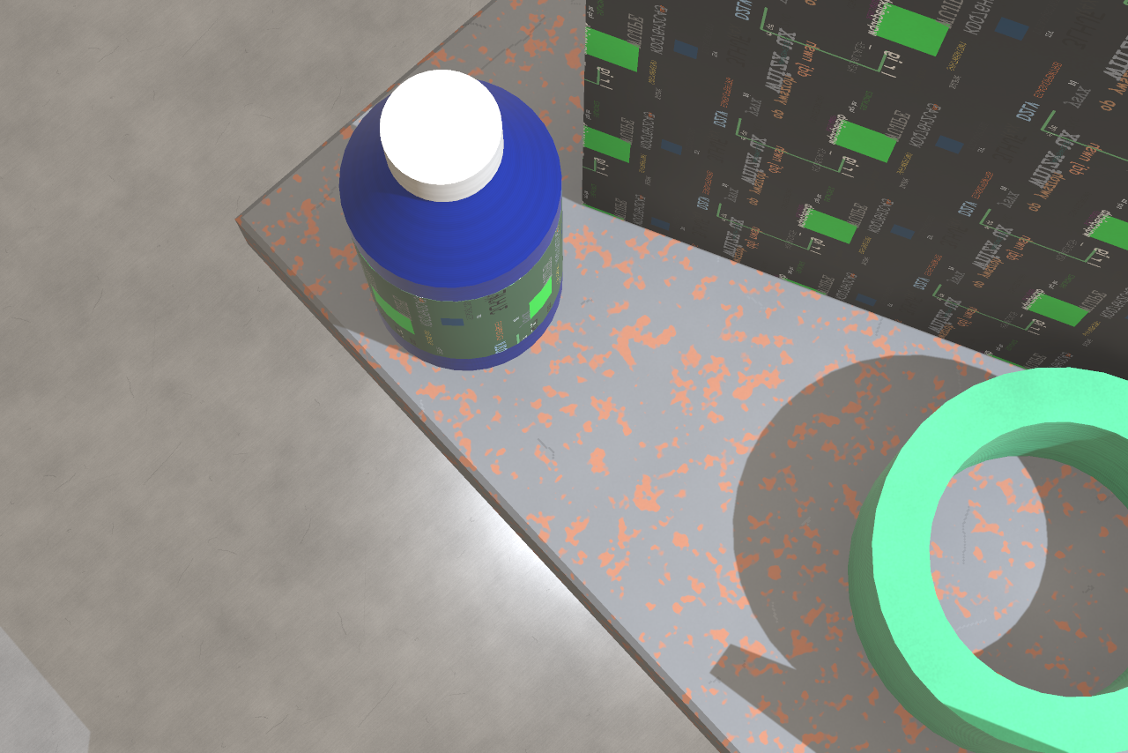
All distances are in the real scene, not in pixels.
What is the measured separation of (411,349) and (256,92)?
771mm

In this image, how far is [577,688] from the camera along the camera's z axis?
1225mm

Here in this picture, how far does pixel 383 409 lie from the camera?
1.268 metres

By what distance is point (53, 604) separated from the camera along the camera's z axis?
48.77 inches

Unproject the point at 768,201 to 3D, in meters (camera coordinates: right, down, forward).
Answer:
(0.057, -0.049, 0.542)

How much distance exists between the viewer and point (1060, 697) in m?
0.524

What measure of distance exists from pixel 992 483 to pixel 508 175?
19.0 cm

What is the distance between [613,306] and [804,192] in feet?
0.308

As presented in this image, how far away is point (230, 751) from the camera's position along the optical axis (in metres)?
1.217

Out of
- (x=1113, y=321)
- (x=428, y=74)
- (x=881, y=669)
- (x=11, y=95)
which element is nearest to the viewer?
(x=428, y=74)

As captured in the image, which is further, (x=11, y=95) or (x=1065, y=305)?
(x=11, y=95)

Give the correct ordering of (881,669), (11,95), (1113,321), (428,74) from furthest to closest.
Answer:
(11,95) → (881,669) → (1113,321) → (428,74)

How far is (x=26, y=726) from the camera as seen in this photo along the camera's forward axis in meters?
1.221

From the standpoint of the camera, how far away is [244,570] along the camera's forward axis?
124.4 centimetres

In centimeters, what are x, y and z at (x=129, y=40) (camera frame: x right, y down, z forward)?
(-29.7, -23.0, 133.0)

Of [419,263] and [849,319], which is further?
[849,319]

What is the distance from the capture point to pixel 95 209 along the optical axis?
4.270 ft

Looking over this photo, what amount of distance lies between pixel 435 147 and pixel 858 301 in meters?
0.172

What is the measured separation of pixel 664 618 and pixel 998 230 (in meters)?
0.157

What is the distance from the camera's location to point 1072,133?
1.411 feet

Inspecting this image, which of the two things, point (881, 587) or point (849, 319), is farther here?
point (849, 319)

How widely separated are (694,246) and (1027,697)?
172 mm

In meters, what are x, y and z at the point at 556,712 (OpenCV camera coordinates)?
(-0.005, 0.211, 1.222)
